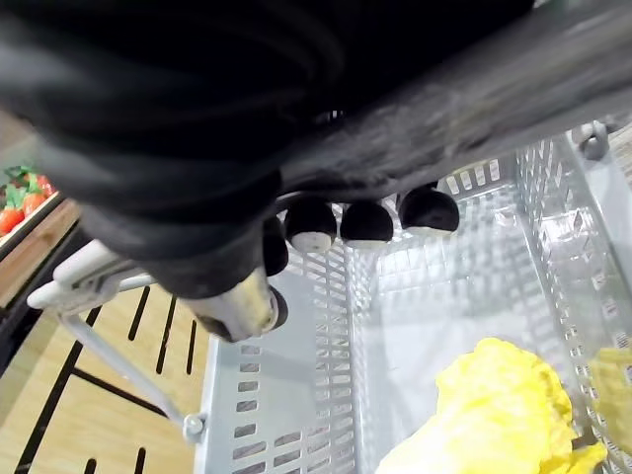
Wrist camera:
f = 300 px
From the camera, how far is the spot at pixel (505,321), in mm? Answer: 287 mm
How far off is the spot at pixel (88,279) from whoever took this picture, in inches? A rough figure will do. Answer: 5 in
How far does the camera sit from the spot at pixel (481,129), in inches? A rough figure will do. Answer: 3 in
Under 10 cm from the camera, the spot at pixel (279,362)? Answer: No
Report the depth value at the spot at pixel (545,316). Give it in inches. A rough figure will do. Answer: 10 in
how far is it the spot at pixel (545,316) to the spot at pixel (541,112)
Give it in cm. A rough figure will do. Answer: 27 cm
